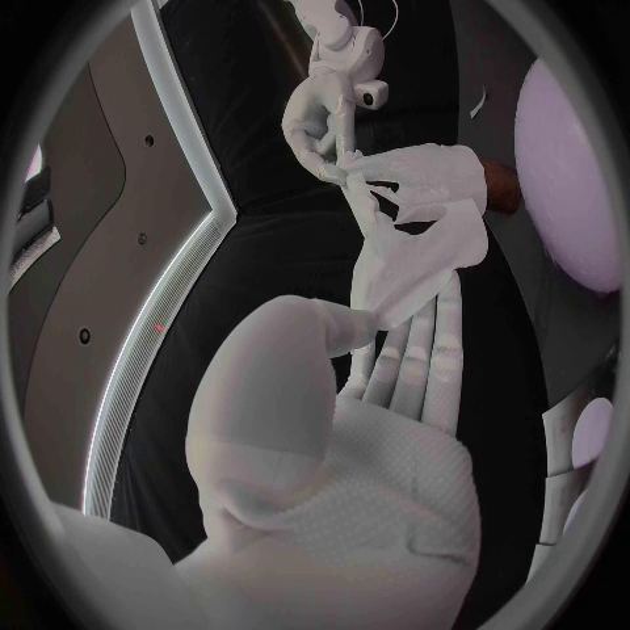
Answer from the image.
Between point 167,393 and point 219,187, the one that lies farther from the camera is point 219,187.
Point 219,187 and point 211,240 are 0.402 meters apart.
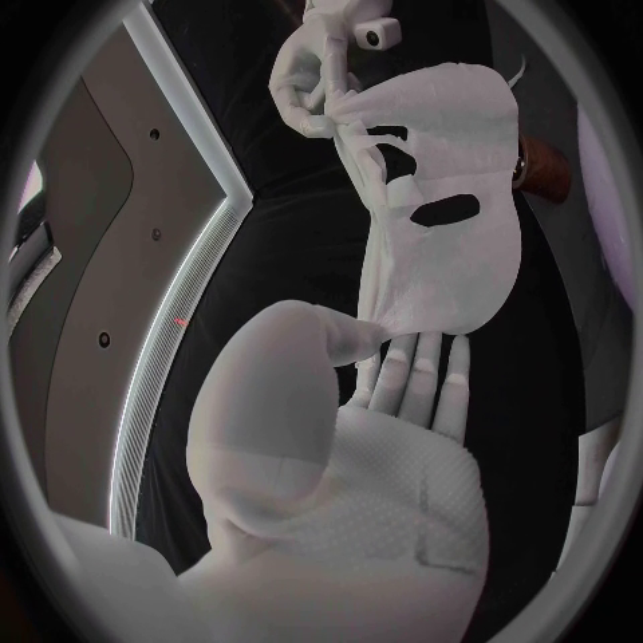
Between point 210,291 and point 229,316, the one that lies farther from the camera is point 210,291.
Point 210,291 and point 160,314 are 0.384 meters apart.
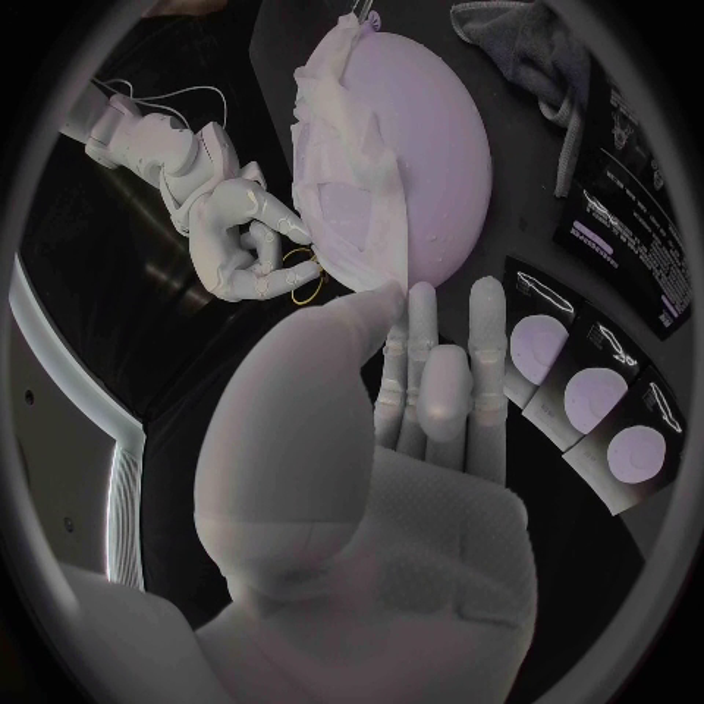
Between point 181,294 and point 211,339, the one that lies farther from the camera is point 211,339.
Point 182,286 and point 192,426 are 0.642 meters apart.
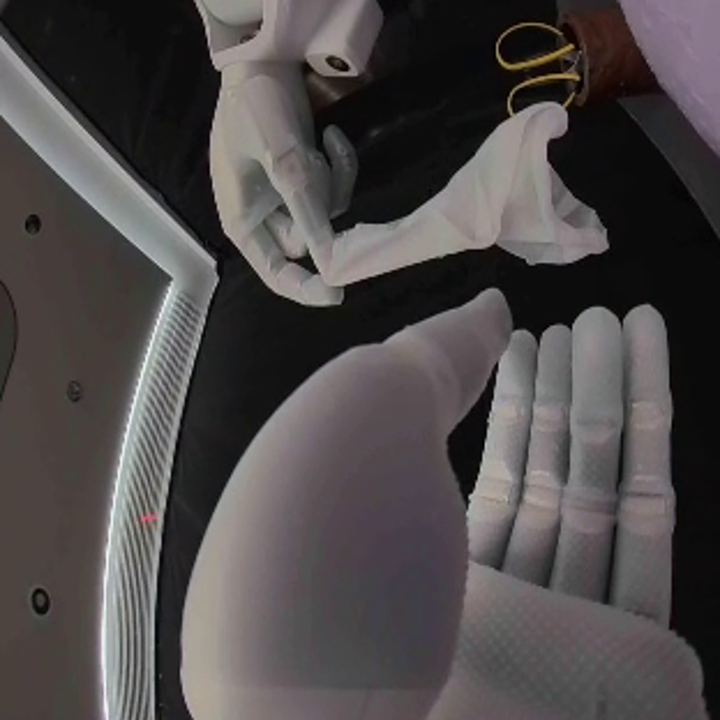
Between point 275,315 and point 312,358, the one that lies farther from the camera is point 275,315.
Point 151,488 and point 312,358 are 0.887 meters apart.
